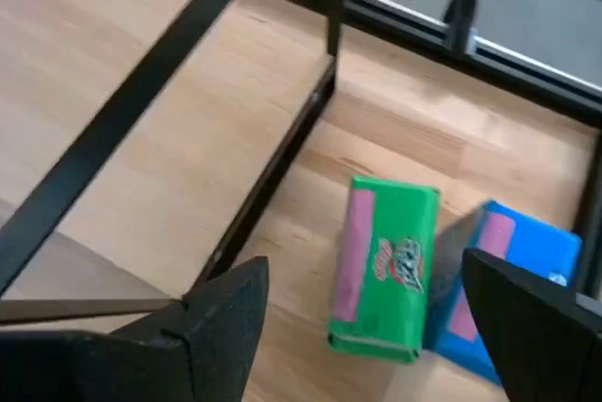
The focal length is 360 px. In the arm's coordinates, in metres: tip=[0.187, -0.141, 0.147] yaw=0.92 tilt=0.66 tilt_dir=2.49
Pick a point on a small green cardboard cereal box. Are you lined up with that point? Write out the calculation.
Small green cardboard cereal box: at (384, 268)
Spot straight below the gripper: (361, 275)
Offset right in the picture ≈ 0.009 m
Offset up in the picture ≈ 0.003 m
Picture right, in the arm's axes = (cos(yaw), sin(yaw)) = (cos(0.92), sin(0.92)) = (0.606, 0.796)
Picture up, in the arm's axes = (-sin(yaw), cos(yaw)) = (-0.796, 0.606)
Move = offset right × picture right + offset up × picture up = 0.009 × (0.606, 0.796) + 0.003 × (-0.796, 0.606) = (0.003, 0.009) m
New position = tip + move = (0.187, -0.141) + (0.003, 0.009) = (0.190, -0.132) m
Length of the move = √(0.003² + 0.009²) = 0.009 m
Lined up (within 0.02 m)? 0.009 < 0.02, so yes
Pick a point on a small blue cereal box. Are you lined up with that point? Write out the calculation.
Small blue cereal box: at (536, 248)
Spot straight below the gripper: (361, 275)
Offset right in the picture ≈ 0.077 m
Offset up in the picture ≈ 0.012 m
Picture right, in the arm's axes = (cos(yaw), sin(yaw)) = (cos(0.92), sin(0.92)) = (0.606, 0.796)
Picture up, in the arm's axes = (-sin(yaw), cos(yaw)) = (-0.796, 0.606)
Move = offset right × picture right + offset up × picture up = 0.077 × (0.606, 0.796) + 0.012 × (-0.796, 0.606) = (0.037, 0.069) m
New position = tip + move = (0.187, -0.141) + (0.037, 0.069) = (0.224, -0.072) m
Length of the move = √(0.037² + 0.069²) = 0.078 m
Lined up (within 0.02 m)? 0.078 ≥ 0.02, so no
